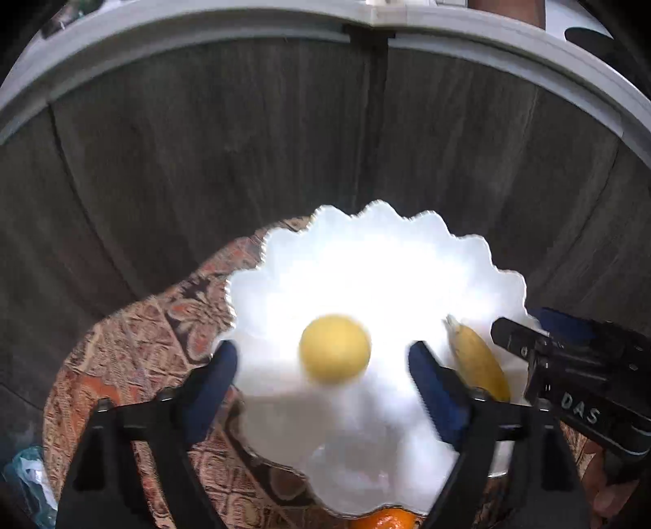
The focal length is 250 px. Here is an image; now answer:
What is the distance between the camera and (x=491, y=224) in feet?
0.952

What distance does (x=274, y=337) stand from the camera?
0.671ft

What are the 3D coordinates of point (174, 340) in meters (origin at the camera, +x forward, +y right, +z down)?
(0.220, -0.152, 0.066)

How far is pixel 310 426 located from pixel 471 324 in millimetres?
190

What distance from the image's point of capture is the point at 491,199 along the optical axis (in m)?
0.273

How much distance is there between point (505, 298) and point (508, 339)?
11.0 cm

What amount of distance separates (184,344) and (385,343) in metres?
0.199

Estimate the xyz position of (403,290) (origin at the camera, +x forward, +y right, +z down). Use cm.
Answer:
(26.4, 8.8, 1.6)

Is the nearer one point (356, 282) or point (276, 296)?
point (276, 296)

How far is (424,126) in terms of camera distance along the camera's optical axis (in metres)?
0.296

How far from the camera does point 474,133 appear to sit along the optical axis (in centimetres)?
24.3

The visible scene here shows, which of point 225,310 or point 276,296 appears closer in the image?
point 276,296

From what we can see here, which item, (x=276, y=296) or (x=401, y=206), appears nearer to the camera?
(x=276, y=296)

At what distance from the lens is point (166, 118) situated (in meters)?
0.192

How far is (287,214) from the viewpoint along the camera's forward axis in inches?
16.13

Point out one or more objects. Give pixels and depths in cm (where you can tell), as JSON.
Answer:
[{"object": "orange", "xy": [385, 521]}, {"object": "lemon", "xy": [335, 349]}, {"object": "white scalloped plate", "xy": [383, 252], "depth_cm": 27.3}]

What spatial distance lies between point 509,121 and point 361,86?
245mm

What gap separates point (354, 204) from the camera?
1.669 feet
